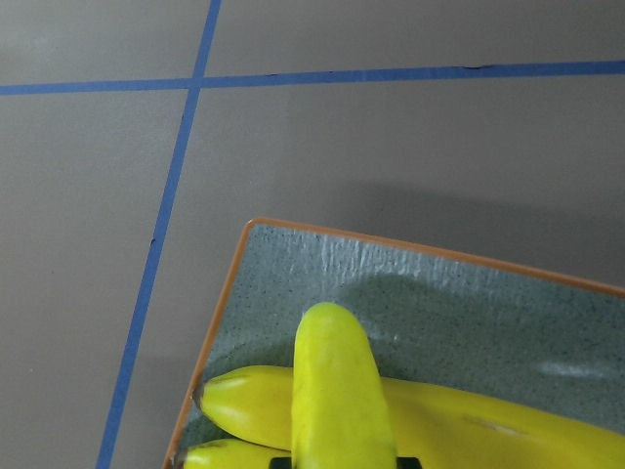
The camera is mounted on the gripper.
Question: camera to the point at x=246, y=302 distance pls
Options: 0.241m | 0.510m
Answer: 0.241m

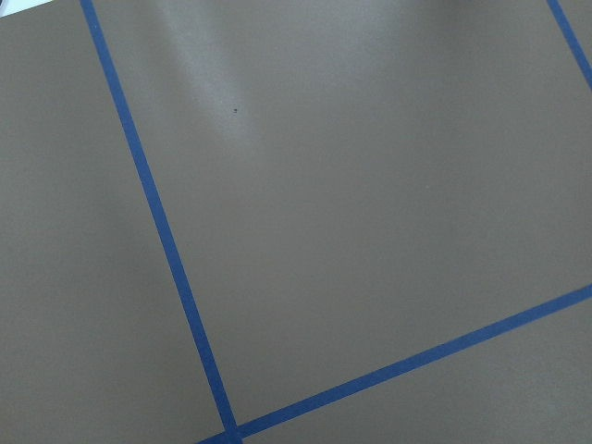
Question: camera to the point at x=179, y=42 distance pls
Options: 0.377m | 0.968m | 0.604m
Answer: 0.377m

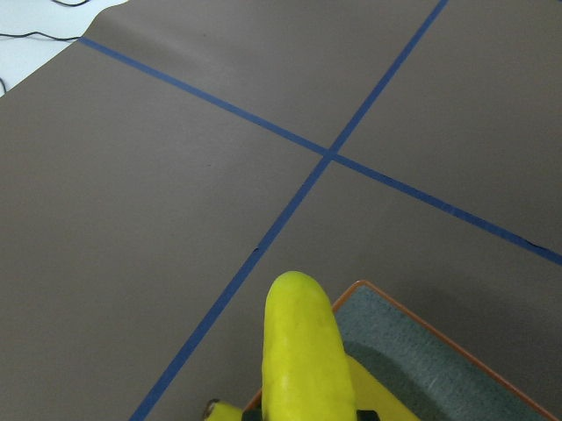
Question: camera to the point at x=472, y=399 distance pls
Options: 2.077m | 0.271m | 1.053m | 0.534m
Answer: 0.271m

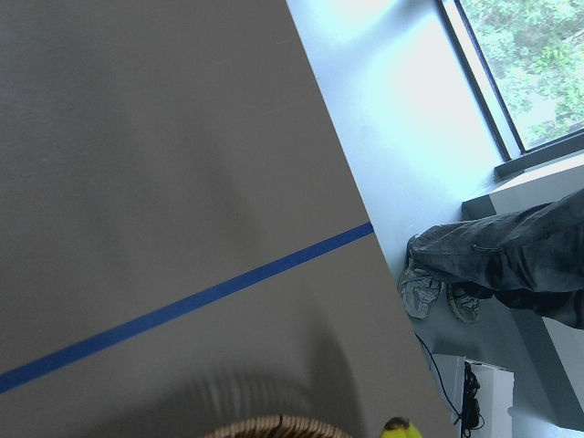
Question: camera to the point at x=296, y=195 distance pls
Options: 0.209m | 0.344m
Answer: 0.344m

